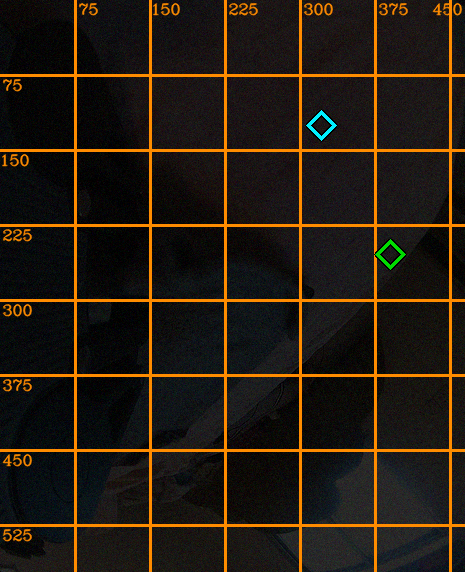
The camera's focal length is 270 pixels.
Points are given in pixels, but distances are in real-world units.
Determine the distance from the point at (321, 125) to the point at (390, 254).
13.9 inches.

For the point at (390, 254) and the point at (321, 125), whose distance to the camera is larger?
The point at (390, 254).

